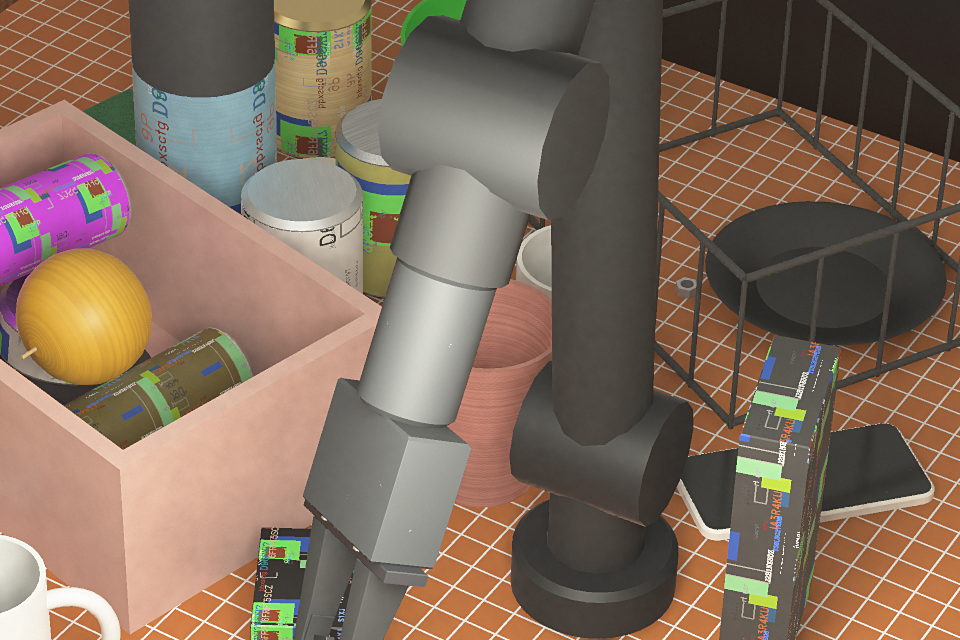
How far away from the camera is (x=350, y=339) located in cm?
169.8

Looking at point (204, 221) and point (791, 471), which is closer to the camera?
point (791, 471)

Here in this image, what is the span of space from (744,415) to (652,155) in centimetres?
37.3

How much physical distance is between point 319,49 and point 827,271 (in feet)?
1.19

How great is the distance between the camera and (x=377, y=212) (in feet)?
6.17

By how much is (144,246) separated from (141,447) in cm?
27.2

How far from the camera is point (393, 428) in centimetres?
132.8

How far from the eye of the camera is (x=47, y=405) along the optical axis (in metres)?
1.65

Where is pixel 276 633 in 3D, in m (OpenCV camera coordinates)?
(-0.111, 0.171, 1.648)

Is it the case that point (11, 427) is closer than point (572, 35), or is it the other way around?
point (572, 35)

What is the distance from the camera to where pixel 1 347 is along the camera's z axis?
69.63 inches

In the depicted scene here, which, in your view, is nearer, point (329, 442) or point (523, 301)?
point (329, 442)

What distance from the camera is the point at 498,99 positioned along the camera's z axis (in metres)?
1.28

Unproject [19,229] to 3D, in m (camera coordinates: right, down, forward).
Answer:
(-0.268, -0.053, 1.755)

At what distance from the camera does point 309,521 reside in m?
1.75

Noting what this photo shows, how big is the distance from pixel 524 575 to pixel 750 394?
24.9 centimetres

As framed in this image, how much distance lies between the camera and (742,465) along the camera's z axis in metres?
1.57
